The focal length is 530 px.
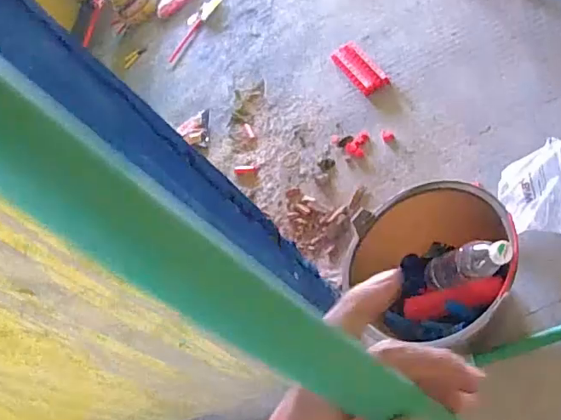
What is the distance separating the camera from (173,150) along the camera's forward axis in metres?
0.689

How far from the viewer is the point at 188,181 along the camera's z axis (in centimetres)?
68.9

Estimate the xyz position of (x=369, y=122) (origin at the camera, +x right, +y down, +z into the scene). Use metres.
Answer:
(0.218, -0.218, 1.270)

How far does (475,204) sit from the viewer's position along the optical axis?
3.008 ft

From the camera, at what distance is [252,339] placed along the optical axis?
162 mm

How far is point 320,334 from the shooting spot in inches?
6.78

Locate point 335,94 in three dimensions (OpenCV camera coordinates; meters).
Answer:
(0.147, -0.312, 1.382)

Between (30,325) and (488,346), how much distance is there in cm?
72.4

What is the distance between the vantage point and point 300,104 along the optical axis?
1.444m

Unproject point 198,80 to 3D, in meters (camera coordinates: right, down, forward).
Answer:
(-0.295, -0.467, 1.834)

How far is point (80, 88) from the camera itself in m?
0.566

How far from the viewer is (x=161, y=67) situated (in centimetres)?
211.2

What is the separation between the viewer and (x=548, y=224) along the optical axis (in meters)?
0.851
